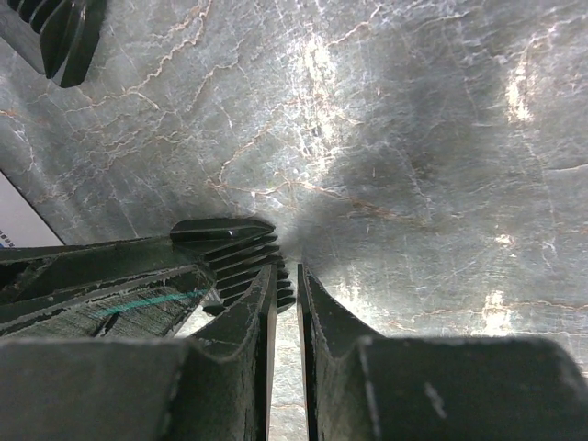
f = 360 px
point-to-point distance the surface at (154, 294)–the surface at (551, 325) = 13.9 centimeters.
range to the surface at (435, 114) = 10.2 centimeters.
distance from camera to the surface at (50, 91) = 15.2 centimeters.
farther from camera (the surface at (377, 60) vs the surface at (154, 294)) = The surface at (154, 294).
